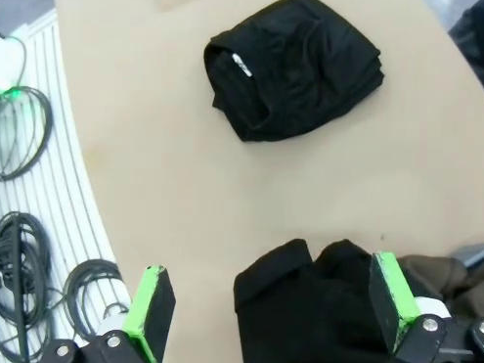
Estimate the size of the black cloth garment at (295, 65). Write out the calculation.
Physical span ≈ 21.6 cm
Opposite edges: (220, 109), (358, 30)
Span in pixels = √((358 − 220)² + (109 − 30)²) = 159 px
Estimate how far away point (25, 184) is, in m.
0.63
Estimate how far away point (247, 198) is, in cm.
45.8
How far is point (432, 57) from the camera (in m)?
0.49
